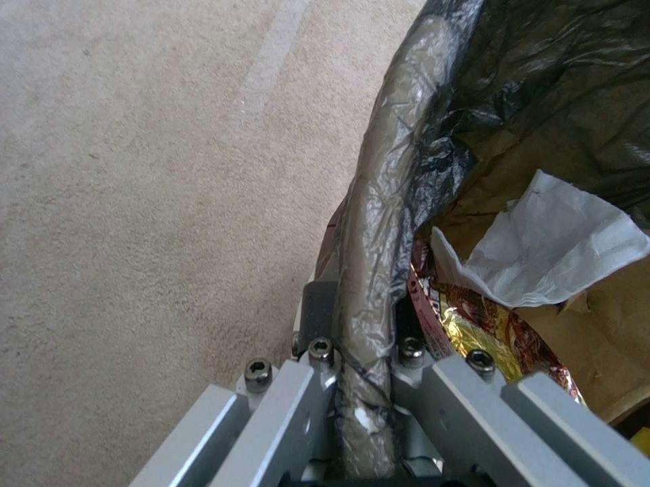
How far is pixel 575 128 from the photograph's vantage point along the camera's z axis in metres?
0.196

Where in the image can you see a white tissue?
(542, 250)

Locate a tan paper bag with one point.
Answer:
(609,337)

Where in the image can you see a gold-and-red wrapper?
(474, 325)

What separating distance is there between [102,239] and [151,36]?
272 mm

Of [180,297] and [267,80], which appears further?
[267,80]

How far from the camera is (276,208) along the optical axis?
429 mm

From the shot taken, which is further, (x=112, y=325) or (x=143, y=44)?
(x=143, y=44)

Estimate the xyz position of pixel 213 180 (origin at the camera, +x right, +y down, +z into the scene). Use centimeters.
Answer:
(-14.4, -6.5, 42.7)

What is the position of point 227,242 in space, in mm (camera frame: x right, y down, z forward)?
(-117, -5, 400)

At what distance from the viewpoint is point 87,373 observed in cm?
32.7

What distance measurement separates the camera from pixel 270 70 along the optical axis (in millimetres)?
512

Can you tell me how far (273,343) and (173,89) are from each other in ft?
1.037

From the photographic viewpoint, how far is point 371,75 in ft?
1.788

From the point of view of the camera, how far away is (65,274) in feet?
1.174

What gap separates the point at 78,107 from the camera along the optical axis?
440 mm

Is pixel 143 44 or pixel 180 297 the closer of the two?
pixel 180 297

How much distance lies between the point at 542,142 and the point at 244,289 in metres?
0.302

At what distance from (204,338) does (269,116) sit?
0.833ft

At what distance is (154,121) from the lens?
447mm
